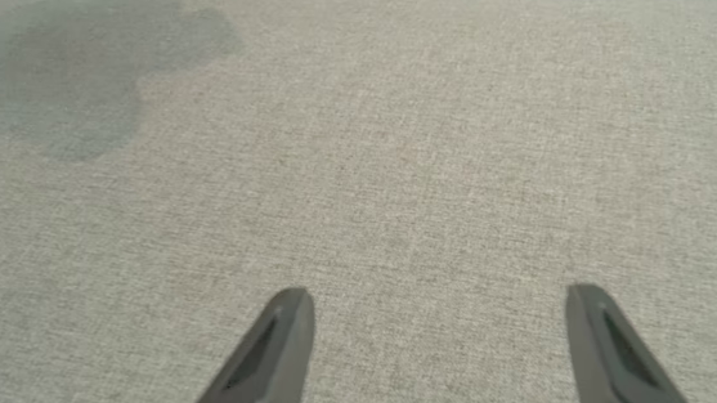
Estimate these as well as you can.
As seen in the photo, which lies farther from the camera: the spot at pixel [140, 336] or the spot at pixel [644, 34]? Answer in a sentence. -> Of the spot at pixel [140, 336] and the spot at pixel [644, 34], the more distant from the viewpoint is the spot at pixel [644, 34].
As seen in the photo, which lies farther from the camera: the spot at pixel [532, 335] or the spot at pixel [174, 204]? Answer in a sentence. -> Of the spot at pixel [532, 335] and the spot at pixel [174, 204], the more distant from the viewpoint is the spot at pixel [174, 204].
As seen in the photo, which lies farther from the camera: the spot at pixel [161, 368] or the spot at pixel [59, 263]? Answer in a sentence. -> Of the spot at pixel [161, 368] and the spot at pixel [59, 263], the more distant from the viewpoint is the spot at pixel [59, 263].
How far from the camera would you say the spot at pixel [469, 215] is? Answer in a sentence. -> Looking through the camera, the spot at pixel [469, 215] is about 0.228 metres away.
